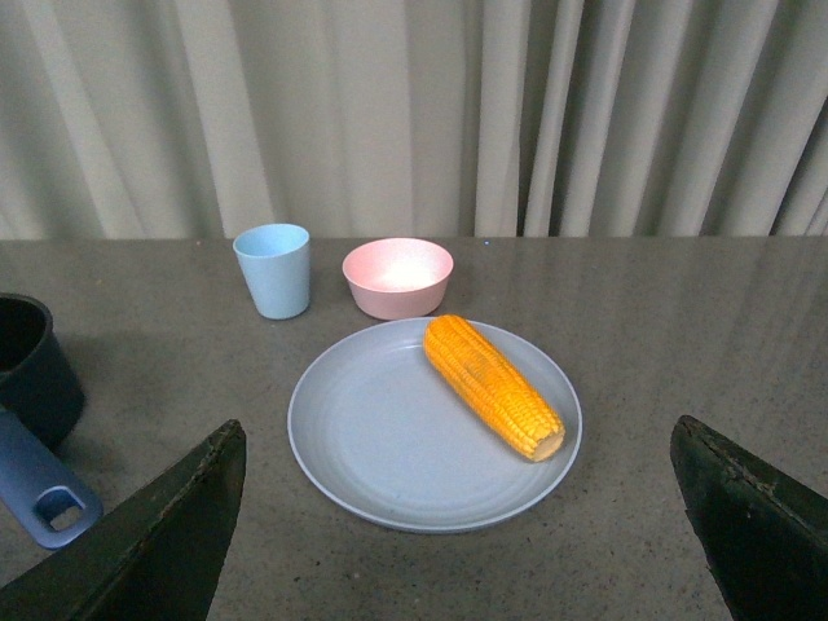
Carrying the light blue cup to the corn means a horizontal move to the right in the frame.
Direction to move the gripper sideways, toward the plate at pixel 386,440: left.
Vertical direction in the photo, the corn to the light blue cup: up.
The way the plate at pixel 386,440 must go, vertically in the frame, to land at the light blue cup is up.
